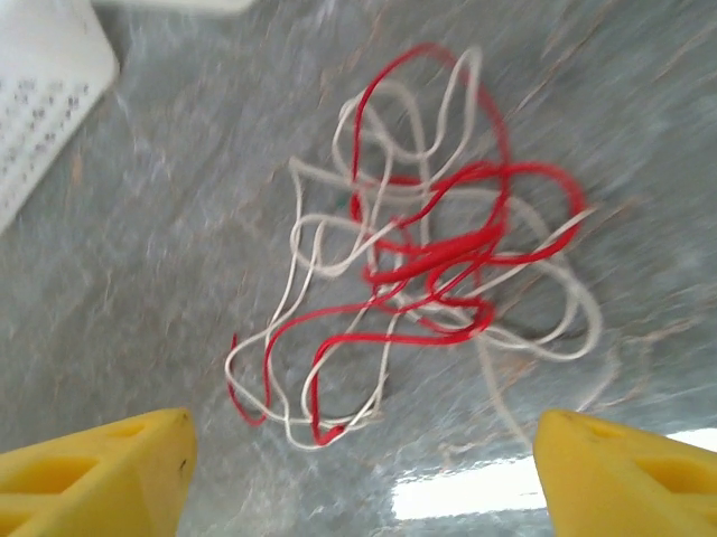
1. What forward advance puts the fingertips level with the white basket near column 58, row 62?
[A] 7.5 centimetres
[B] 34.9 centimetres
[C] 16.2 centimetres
[C] 16.2 centimetres
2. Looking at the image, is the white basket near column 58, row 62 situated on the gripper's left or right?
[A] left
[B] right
[A] left
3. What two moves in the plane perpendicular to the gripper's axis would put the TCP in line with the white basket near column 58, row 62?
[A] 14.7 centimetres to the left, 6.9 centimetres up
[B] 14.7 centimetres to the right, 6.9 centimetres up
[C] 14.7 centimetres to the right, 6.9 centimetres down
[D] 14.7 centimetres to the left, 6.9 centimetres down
[A] 14.7 centimetres to the left, 6.9 centimetres up
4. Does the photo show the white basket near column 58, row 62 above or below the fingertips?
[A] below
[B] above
[B] above
